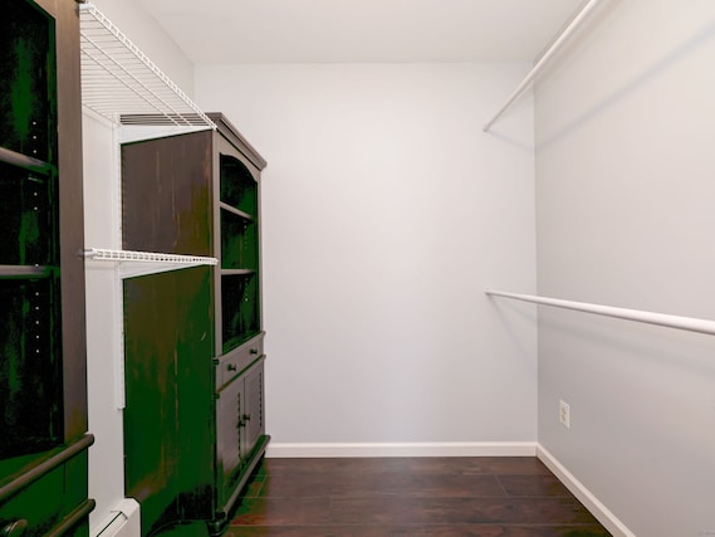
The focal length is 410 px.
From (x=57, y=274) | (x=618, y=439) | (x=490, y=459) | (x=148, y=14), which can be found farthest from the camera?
(x=490, y=459)

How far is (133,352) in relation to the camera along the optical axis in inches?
62.3

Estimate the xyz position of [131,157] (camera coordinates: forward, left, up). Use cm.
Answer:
(161, 88, 43)

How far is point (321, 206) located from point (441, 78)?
987mm

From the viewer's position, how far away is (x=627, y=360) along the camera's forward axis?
1488 millimetres

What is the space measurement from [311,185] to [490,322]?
4.18 feet

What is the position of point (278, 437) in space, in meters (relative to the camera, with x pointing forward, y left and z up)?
(2.31, 0.44, -0.95)

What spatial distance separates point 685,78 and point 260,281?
1.96 metres

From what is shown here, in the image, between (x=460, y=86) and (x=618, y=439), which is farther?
(x=460, y=86)

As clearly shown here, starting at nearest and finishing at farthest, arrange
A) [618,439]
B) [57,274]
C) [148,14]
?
[57,274] < [618,439] < [148,14]

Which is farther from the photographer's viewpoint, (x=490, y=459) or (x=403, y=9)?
(x=490, y=459)

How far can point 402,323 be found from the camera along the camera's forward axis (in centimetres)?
231

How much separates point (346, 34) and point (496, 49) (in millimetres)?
812

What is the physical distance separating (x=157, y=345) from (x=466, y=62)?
2118 millimetres

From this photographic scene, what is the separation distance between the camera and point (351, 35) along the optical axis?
203 cm

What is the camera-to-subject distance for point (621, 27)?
151 cm

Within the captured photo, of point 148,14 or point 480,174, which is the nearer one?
point 148,14

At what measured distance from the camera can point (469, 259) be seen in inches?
90.7

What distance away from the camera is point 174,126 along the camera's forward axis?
159 cm

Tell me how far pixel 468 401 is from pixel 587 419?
2.15 feet

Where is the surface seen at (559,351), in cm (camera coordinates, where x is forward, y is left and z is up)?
(202, -100, -41)

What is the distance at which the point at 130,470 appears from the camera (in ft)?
5.34

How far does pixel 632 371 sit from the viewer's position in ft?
4.80
